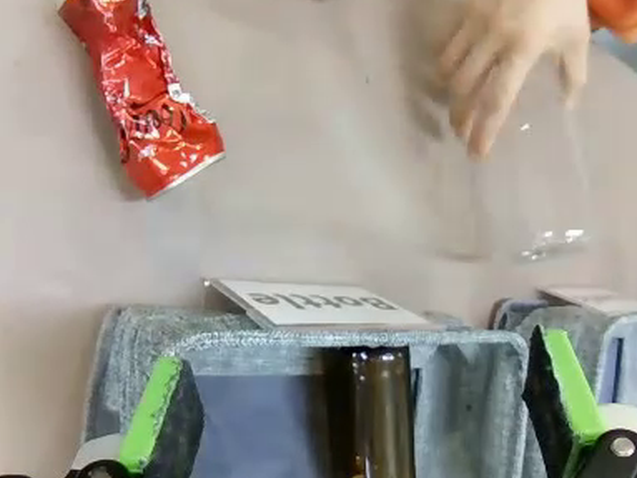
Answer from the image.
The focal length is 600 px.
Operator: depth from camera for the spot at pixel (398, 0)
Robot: 51 centimetres.
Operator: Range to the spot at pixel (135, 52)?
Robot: 30 centimetres.
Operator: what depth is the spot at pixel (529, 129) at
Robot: 66 centimetres.
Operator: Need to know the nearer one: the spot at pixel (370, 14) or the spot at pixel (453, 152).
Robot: The spot at pixel (370, 14).
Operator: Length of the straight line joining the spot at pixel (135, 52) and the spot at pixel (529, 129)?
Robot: 50 centimetres.
